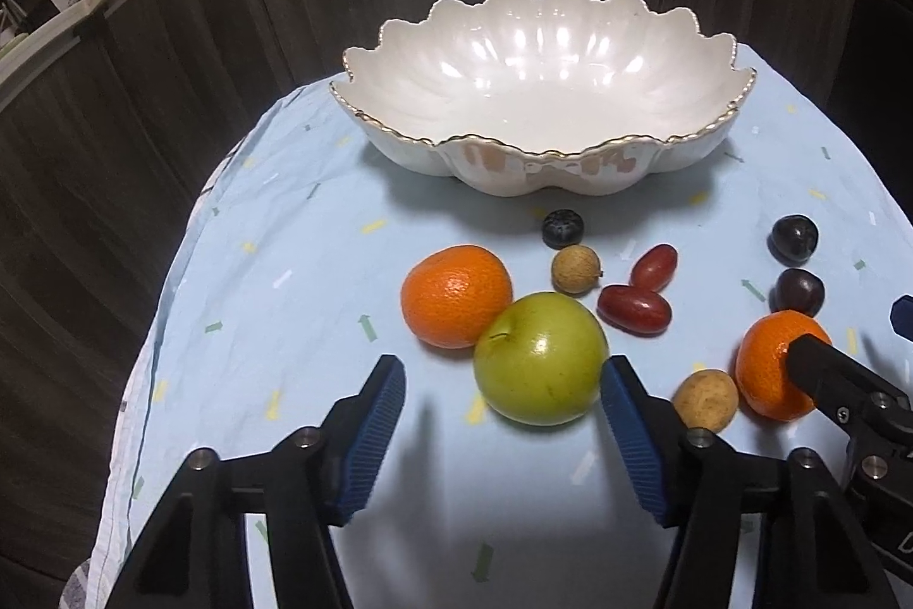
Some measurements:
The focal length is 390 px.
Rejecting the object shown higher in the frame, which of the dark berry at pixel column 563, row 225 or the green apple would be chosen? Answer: the green apple
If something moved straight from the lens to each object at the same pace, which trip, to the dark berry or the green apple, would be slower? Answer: the dark berry
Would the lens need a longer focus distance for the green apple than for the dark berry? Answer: no
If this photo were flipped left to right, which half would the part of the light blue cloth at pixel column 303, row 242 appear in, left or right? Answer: right
